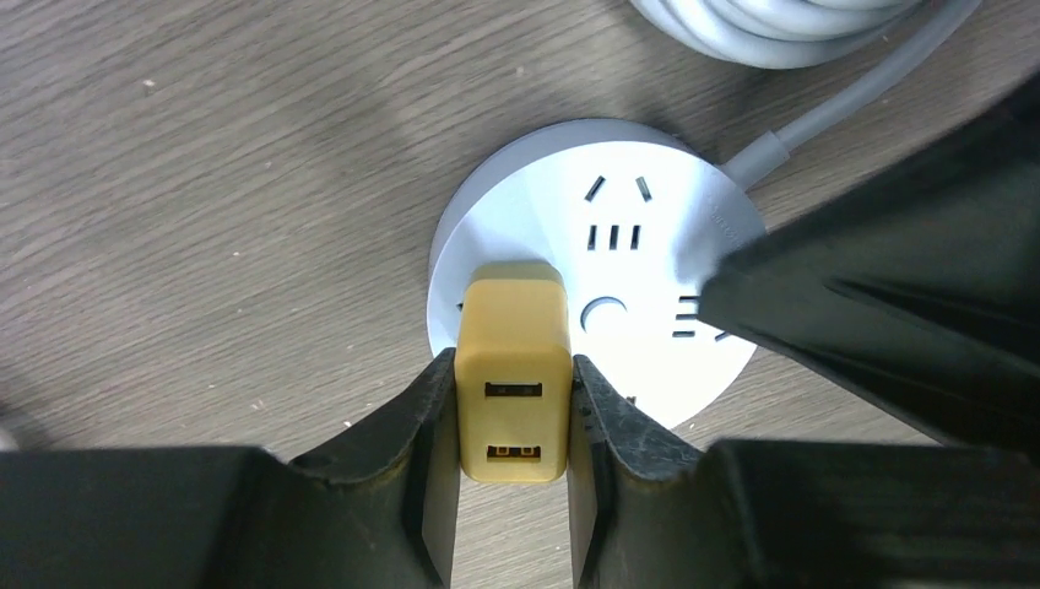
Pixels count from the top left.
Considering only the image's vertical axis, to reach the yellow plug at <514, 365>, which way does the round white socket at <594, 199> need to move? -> Down.
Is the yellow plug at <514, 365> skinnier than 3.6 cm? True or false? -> True.
